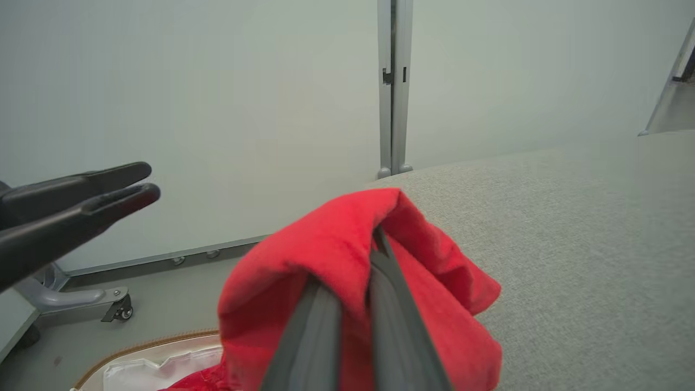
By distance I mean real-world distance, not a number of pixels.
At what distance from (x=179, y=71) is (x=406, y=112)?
538 millimetres

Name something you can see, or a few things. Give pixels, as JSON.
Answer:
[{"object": "red cloth", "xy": [325, 245]}]

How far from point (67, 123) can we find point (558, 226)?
2.982 ft

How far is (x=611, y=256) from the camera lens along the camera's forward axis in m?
0.256

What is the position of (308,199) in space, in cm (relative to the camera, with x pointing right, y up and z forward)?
(-11.3, -1.2, 77.2)

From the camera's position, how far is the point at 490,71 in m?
0.696

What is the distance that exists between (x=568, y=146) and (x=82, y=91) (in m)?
0.980

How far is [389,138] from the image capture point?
0.736 metres

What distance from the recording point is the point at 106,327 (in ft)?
2.125

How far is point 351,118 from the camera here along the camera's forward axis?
0.686 m

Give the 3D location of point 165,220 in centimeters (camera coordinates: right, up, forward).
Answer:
(-49.0, -6.8, 70.9)

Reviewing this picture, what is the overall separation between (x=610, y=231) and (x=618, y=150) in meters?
0.274

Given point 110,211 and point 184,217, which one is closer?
point 110,211

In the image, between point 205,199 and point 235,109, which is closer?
point 235,109

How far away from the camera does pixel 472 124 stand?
0.762 m

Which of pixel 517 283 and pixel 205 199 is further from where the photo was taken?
pixel 205 199

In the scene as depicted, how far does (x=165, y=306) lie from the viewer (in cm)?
69.7

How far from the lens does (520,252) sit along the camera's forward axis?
0.916 ft
